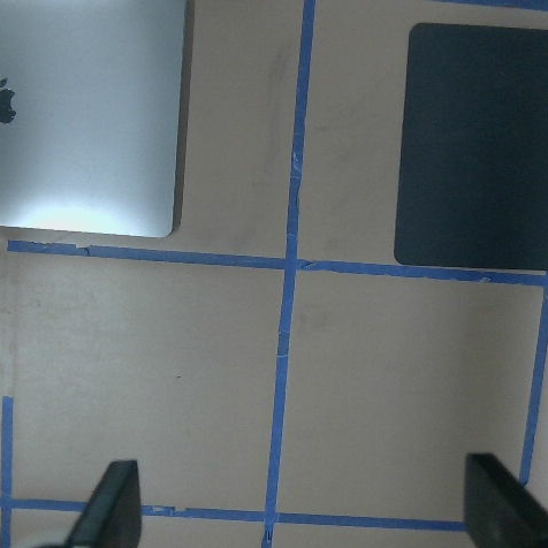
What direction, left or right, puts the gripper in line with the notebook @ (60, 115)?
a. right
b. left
b
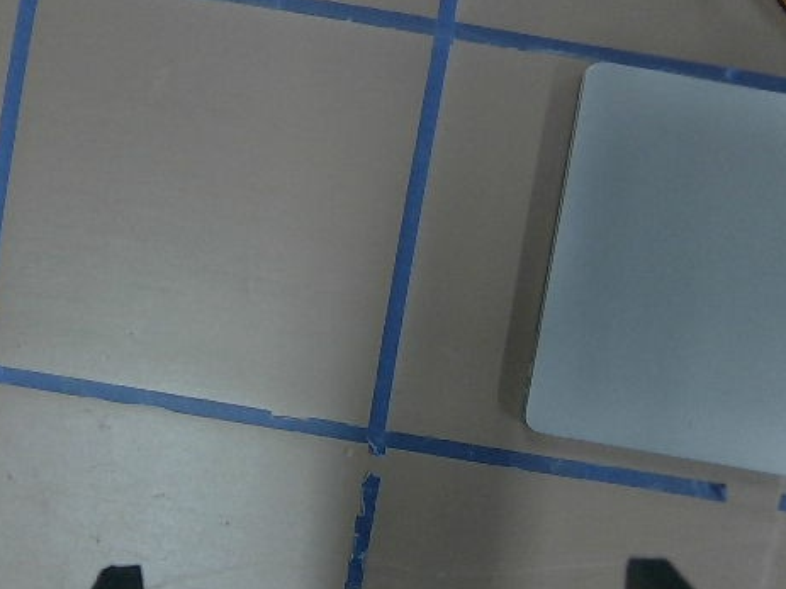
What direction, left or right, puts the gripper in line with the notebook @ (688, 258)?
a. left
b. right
b
